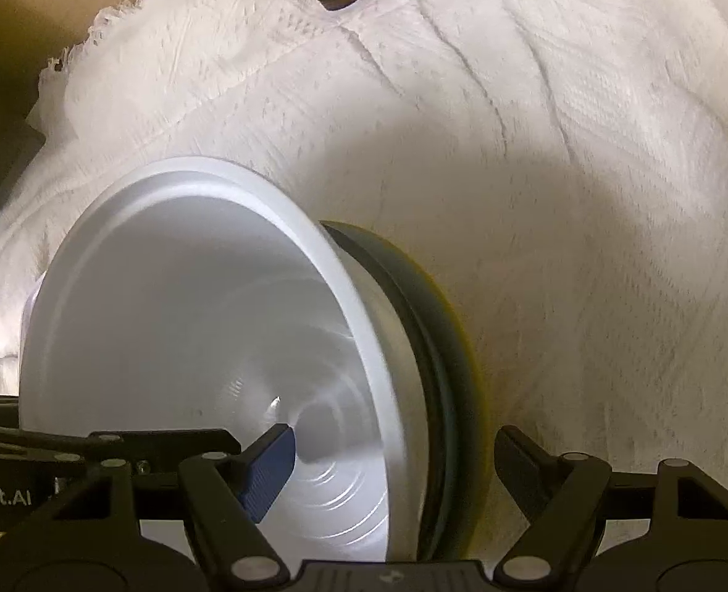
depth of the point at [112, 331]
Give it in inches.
5.2 inches

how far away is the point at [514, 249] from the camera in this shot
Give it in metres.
0.184 metres

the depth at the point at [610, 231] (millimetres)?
162 millimetres

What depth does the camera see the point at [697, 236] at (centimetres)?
13.9 centimetres

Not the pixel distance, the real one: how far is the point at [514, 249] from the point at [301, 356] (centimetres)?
9.7 centimetres

